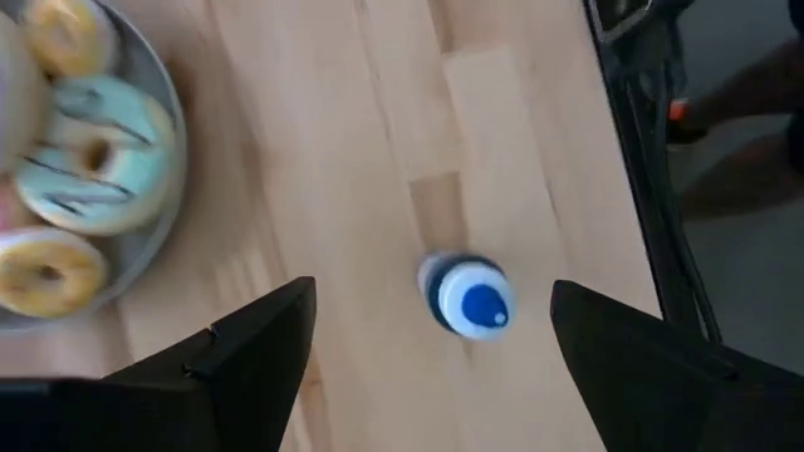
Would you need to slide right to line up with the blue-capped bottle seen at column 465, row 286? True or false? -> true
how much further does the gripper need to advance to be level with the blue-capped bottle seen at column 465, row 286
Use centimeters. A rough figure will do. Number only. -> 4
